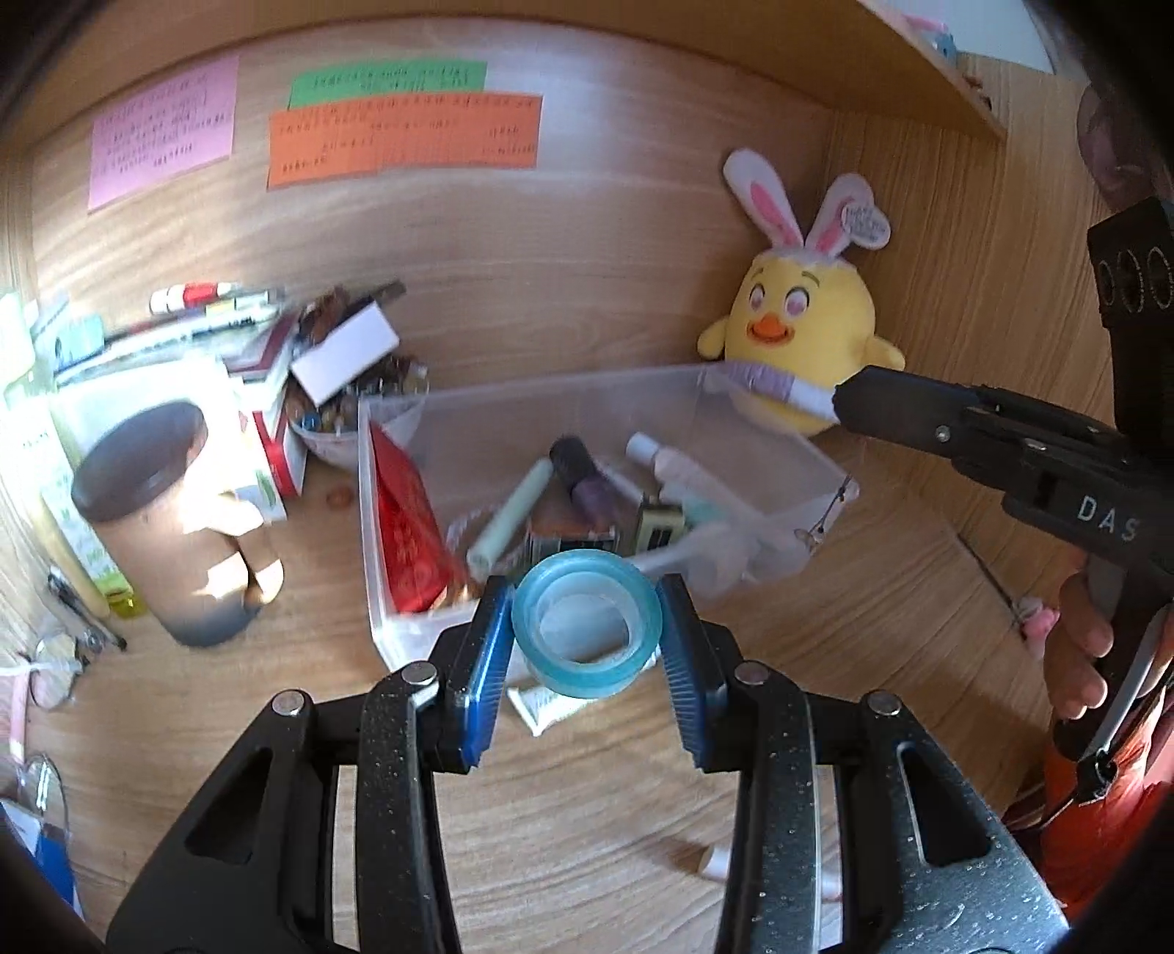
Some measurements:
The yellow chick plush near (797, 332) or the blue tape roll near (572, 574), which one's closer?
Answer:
The blue tape roll
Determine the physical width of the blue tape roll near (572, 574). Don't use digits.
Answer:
Four centimetres
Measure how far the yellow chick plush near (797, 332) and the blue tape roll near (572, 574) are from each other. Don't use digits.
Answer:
Thirty-two centimetres
